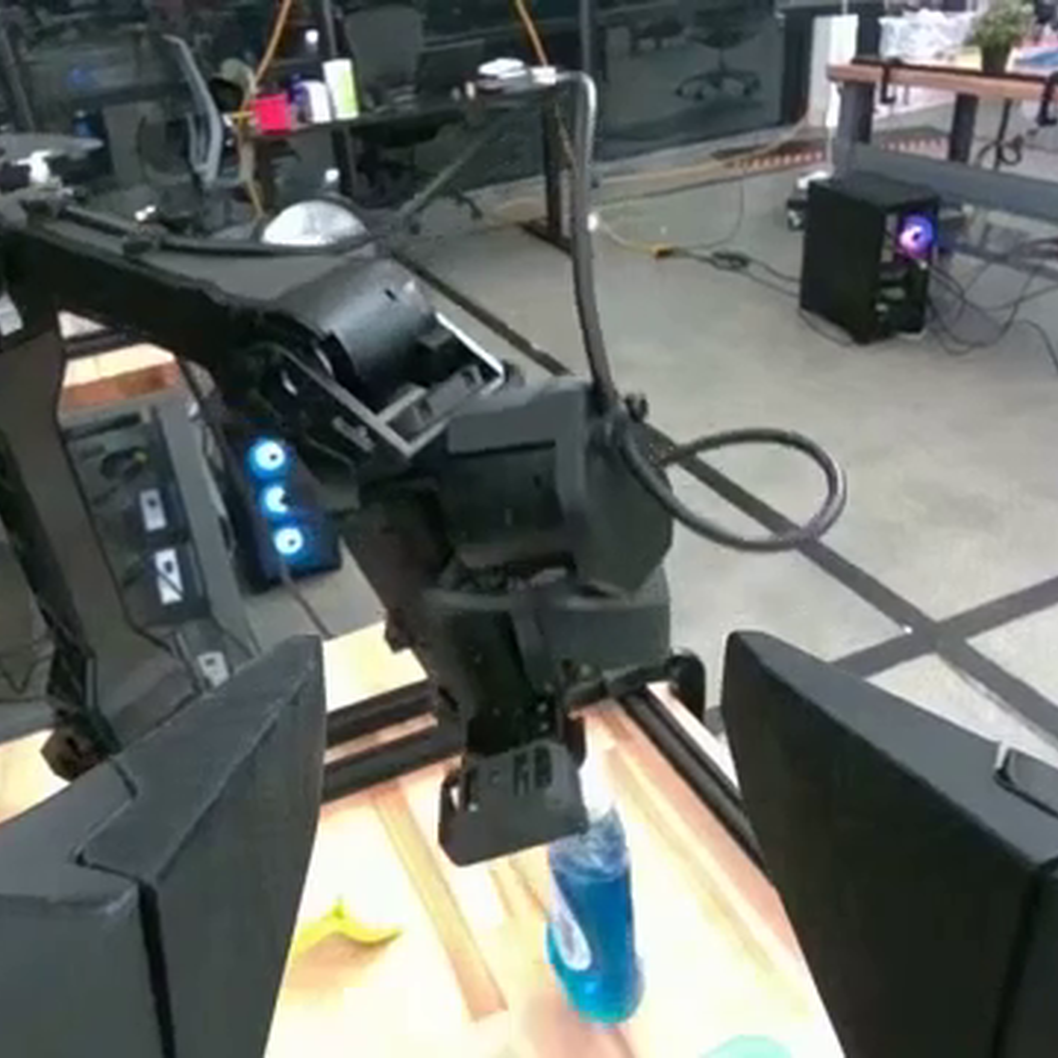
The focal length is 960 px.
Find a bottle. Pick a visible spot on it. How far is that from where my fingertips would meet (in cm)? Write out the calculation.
Where the fingertips would meet: at (549, 686), depth ≈ 10.9 cm
Bottle: at (589, 856), depth ≈ 48.5 cm
Ahead = object depth − fingertip depth = 48.5 − 10.9 = 37.6 cm
Right of the fingertips ≈ 5.7 cm
Down from the fingertips ≈ 15.1 cm
Distance = √(ahead² + right² + down²) = √(37.6² + 5.7² + 15.1²) = 40.9 cm
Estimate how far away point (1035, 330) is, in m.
3.367
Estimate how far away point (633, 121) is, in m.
5.413
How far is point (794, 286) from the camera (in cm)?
404.2
